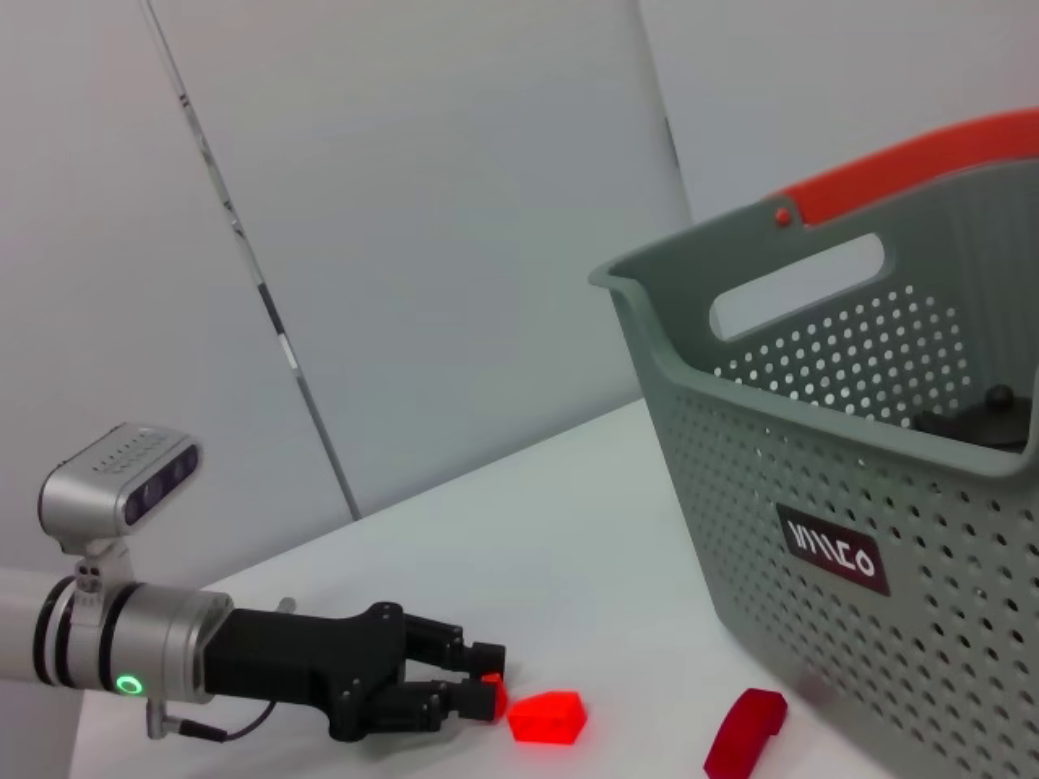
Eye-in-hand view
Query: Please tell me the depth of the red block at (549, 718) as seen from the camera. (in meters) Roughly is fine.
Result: 0.47 meters
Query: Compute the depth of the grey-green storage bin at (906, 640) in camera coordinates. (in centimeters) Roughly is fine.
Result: 33 centimeters
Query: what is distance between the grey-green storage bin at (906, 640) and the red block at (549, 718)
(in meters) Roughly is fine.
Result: 0.20 meters
